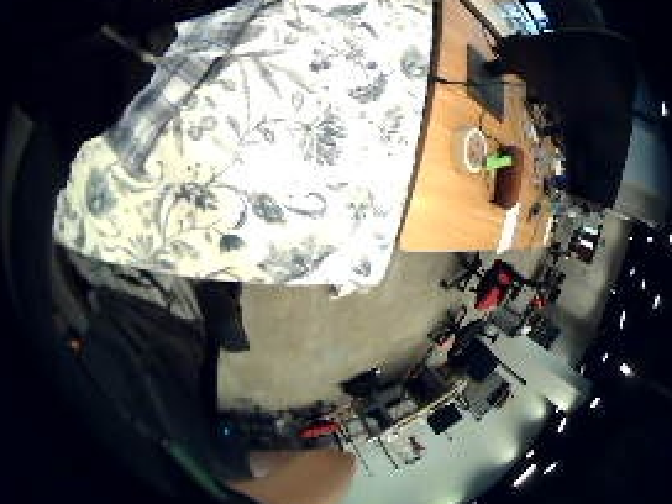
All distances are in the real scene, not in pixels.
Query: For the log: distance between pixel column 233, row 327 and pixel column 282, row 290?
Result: 89.3cm
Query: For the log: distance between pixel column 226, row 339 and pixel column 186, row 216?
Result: 40.9cm
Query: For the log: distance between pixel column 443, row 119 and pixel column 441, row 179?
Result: 14.4cm
